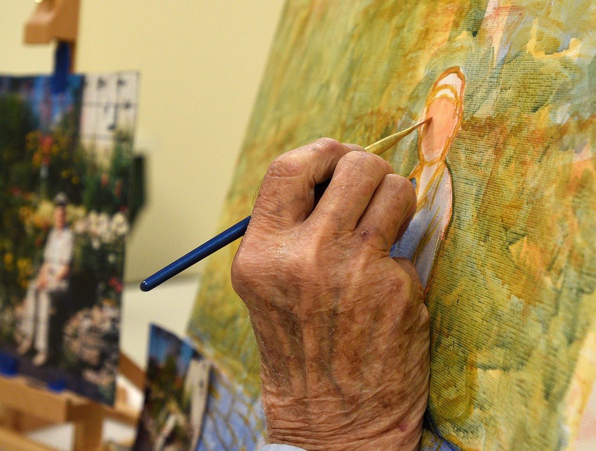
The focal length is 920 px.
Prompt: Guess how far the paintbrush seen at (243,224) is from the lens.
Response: Around 45.5 cm.

